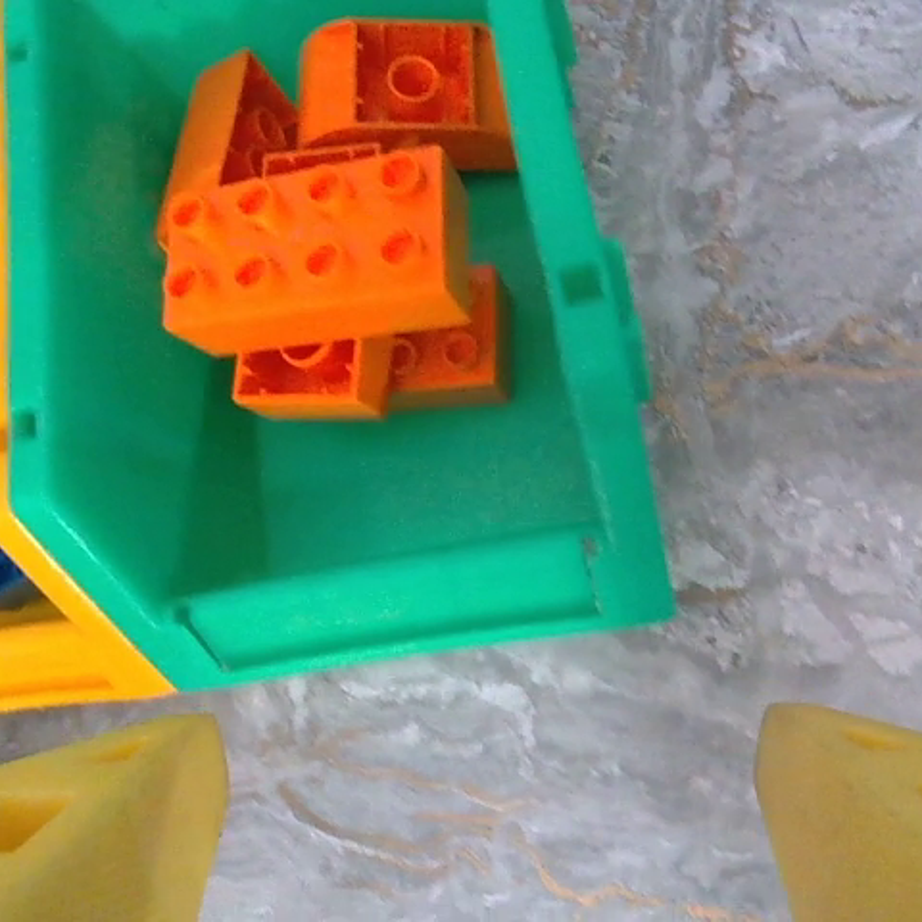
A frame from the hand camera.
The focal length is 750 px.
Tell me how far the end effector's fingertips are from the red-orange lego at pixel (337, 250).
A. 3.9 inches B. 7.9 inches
A.

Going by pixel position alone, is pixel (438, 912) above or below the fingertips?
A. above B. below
B.

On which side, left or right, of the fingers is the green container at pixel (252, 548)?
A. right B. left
B.

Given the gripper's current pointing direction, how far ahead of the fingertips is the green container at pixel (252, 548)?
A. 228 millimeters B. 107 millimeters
B.

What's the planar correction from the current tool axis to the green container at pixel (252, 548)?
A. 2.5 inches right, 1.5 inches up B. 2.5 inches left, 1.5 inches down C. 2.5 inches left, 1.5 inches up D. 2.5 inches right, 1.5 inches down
B.

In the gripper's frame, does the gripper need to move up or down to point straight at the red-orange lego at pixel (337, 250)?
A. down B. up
B.

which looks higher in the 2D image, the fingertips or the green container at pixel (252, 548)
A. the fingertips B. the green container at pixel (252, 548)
B.

